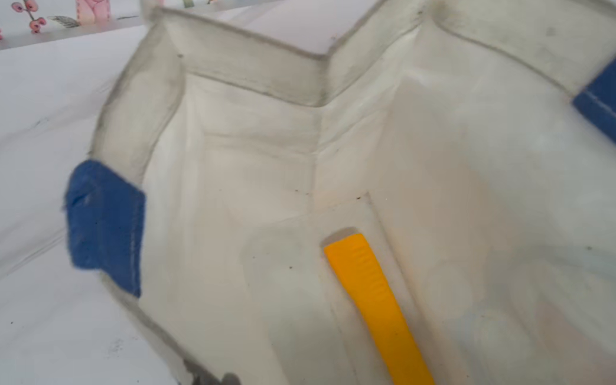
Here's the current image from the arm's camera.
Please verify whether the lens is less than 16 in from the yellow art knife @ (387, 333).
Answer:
yep
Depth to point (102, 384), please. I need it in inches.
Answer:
11.5 in or so.
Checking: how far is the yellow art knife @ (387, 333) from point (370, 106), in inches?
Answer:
Estimated: 6.1 in.
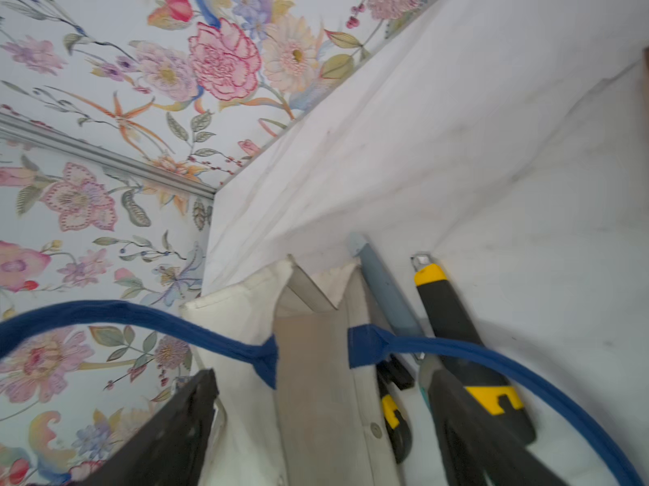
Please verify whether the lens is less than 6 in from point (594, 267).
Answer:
nope
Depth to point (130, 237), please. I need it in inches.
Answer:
28.5 in or so.
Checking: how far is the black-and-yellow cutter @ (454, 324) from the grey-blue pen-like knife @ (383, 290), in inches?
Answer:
Estimated: 3.3 in.
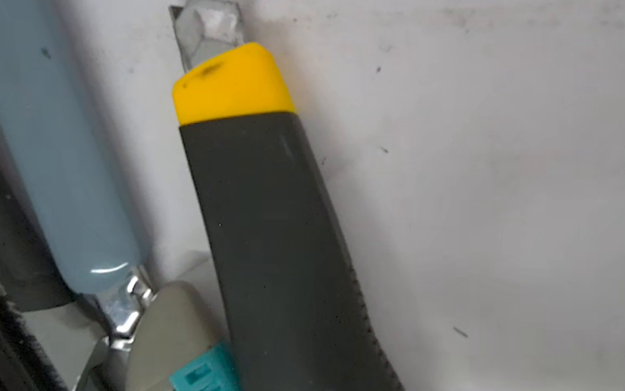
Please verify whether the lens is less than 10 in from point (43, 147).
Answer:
yep
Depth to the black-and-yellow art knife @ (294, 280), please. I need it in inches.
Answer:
5.1 in or so.
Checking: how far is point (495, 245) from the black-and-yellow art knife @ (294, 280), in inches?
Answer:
Estimated: 2.0 in.
